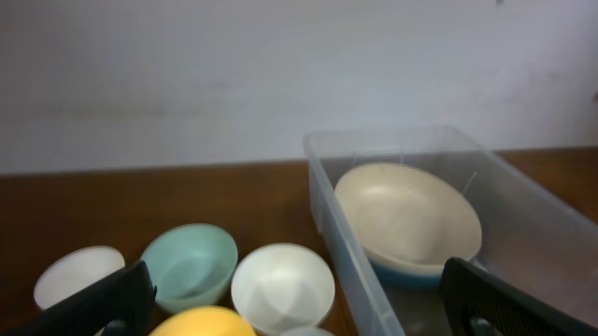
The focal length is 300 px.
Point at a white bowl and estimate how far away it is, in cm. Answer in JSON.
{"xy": [283, 279], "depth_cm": 41.1}
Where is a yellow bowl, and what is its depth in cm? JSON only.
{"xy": [206, 321], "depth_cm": 32.5}
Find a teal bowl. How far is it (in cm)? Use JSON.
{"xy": [190, 257], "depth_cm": 43.5}
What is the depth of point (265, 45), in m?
0.548
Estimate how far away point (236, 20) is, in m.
0.519
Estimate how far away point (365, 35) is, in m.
0.564
